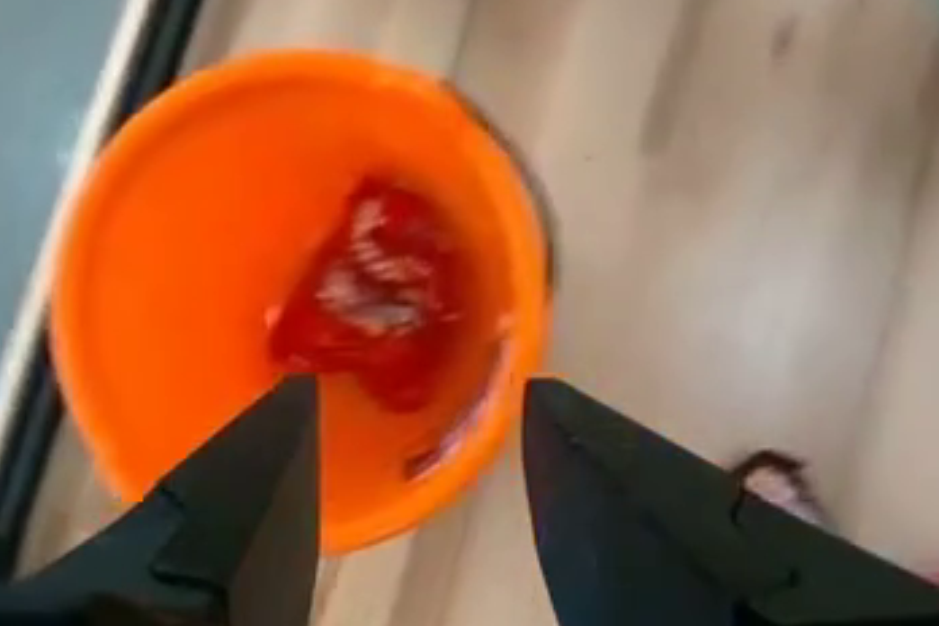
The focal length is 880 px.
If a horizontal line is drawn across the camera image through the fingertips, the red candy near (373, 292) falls above it.
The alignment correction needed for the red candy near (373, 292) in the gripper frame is 0.1 centimeters to the right and 8.8 centimeters down.
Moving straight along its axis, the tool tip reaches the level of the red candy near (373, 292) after 26.0 centimeters.
